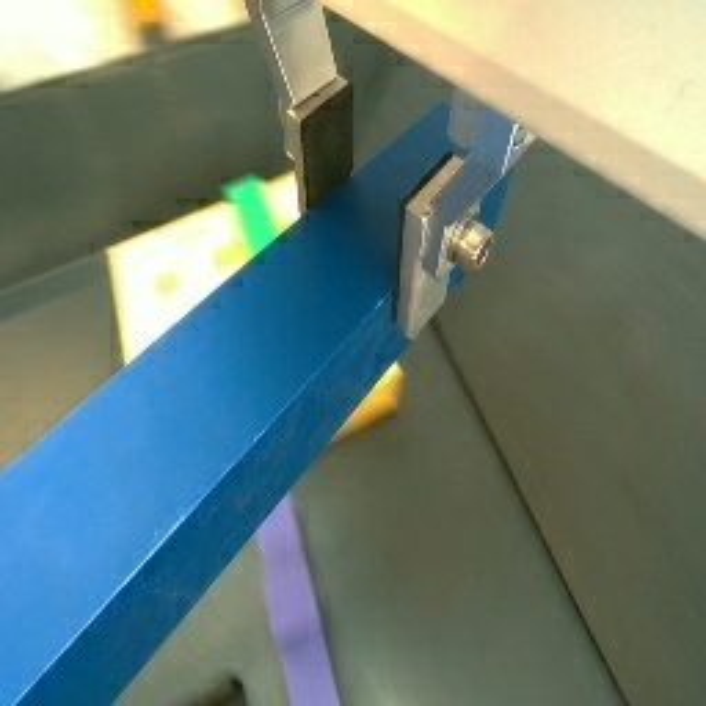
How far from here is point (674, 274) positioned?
327mm

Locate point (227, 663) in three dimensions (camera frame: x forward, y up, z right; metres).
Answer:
(0.347, -0.190, -0.096)

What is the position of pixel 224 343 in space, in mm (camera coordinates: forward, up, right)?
(110, 2, -31)

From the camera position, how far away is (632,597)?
1.092ft

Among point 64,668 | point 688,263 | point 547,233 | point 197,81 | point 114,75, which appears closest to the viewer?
point 64,668

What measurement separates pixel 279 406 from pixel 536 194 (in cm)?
38.3

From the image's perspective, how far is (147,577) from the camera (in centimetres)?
8.7

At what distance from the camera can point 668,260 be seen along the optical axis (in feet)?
1.082

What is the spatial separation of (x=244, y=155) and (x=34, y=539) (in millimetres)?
511

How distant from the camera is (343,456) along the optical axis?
0.422m

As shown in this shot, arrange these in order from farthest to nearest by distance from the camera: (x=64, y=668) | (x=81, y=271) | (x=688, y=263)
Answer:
(x=81, y=271)
(x=688, y=263)
(x=64, y=668)

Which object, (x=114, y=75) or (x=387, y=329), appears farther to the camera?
(x=114, y=75)

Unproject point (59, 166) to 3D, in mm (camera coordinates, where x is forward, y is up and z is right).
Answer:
(471, 154, -316)

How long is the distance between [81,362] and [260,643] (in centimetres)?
30.0

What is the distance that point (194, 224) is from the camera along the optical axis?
1.566 feet

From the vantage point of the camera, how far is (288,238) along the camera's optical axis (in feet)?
0.427

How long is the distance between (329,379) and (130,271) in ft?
1.329

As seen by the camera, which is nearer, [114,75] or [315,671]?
[315,671]

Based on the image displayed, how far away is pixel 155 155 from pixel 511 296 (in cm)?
41.6

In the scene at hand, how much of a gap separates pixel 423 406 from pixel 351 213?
12.86 inches

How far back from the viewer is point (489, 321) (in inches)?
17.07

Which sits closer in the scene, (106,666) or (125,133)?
(106,666)

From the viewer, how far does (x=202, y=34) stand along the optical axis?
471 millimetres
